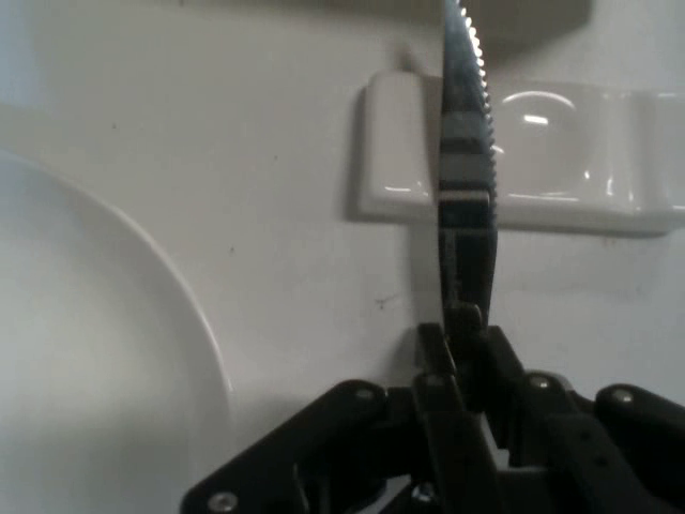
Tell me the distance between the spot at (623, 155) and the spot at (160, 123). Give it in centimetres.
Somewhere around 14.1 cm.
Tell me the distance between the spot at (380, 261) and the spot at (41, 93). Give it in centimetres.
Somewhere around 11.6 cm.
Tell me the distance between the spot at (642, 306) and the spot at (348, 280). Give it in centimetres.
Somewhere around 9.3 cm.
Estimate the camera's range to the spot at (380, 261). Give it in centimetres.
20.1 cm.
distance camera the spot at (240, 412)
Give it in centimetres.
Close to 19.5 cm.
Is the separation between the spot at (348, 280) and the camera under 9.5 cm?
No.
